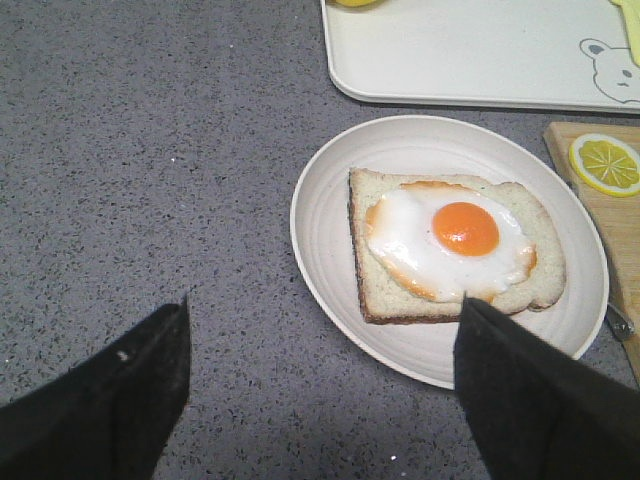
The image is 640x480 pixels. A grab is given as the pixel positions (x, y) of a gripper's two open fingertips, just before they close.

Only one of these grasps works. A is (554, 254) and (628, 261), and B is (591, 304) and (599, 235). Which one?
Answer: A

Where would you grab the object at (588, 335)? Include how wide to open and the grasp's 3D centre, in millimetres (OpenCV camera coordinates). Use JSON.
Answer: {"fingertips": [[552, 250], [628, 260]], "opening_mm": 54, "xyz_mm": [173, 24, 316]}

